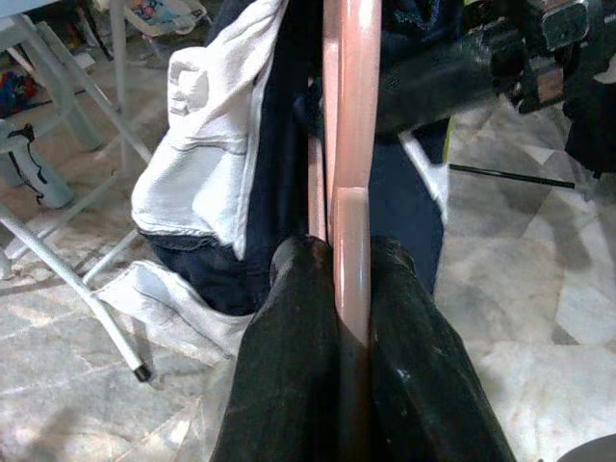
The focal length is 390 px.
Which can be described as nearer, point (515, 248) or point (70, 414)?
point (70, 414)

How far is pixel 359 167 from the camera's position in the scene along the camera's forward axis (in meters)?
0.071

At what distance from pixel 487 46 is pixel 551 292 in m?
0.945

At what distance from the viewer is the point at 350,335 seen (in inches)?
2.54

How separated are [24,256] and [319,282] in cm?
124.8

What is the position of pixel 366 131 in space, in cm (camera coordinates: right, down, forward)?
(1.0, -1.9, 7.1)

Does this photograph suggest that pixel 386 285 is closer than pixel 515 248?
Yes

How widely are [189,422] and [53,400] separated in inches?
11.51

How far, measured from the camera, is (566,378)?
79.4 cm

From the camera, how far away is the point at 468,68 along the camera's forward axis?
14.7 centimetres

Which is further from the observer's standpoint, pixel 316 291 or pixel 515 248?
pixel 515 248

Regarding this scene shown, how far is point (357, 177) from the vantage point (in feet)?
0.235

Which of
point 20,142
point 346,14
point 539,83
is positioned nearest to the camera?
point 346,14

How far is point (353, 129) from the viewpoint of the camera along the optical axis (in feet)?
0.232

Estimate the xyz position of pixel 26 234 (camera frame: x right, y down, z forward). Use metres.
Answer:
(-0.545, 0.003, 0.736)

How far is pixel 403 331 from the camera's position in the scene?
0.199 feet

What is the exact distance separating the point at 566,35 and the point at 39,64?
3.501ft

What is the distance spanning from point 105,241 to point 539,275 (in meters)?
1.143

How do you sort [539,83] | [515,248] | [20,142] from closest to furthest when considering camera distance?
1. [539,83]
2. [20,142]
3. [515,248]

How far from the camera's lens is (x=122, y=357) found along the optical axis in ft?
2.770

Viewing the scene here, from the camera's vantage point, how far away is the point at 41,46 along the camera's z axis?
0.817 metres

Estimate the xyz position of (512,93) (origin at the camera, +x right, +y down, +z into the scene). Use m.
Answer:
(0.081, -0.056, 0.156)

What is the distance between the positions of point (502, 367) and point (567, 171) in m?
0.731
